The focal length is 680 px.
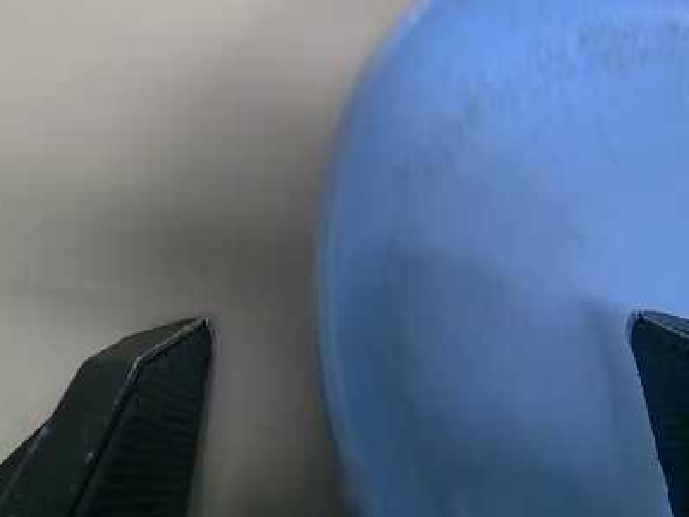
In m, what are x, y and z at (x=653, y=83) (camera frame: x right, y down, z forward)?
(0.069, -0.039, 0.153)

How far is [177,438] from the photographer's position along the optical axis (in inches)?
3.24

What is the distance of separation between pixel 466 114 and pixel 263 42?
0.176 feet

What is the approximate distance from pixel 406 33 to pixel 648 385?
0.068 metres

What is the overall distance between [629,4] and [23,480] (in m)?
0.150

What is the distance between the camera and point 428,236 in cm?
11.4

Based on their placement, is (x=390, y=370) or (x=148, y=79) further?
(x=148, y=79)

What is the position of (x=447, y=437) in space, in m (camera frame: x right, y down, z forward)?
(0.015, 0.026, 0.099)

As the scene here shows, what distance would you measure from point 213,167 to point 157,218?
0.63 inches

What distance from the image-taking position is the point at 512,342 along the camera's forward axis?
110mm

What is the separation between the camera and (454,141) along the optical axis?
0.405 feet

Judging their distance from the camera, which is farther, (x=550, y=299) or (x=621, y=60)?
(x=621, y=60)

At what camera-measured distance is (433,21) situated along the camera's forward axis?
120 mm

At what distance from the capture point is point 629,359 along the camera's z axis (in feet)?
0.373

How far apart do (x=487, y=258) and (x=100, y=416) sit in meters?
0.071

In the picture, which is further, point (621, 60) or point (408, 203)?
point (621, 60)

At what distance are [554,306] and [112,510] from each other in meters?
0.079

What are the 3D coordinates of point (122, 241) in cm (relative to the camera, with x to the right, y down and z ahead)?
(-3.8, -0.3, 11.9)

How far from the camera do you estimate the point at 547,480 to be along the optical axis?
9.9 cm

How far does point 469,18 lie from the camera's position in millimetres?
125

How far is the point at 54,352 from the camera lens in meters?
0.106
